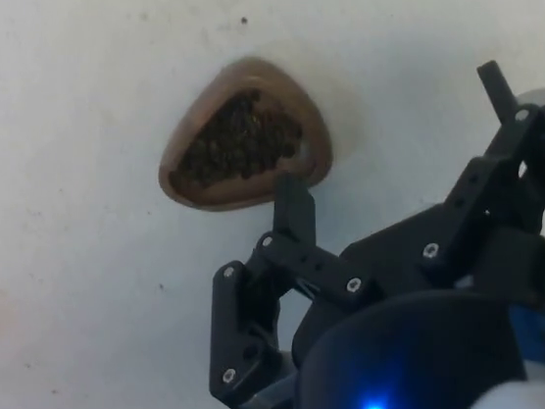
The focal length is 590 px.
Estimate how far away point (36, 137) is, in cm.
32.3
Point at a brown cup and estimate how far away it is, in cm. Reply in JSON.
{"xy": [250, 74], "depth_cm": 28.5}
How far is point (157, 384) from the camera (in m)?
0.448
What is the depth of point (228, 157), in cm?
31.7
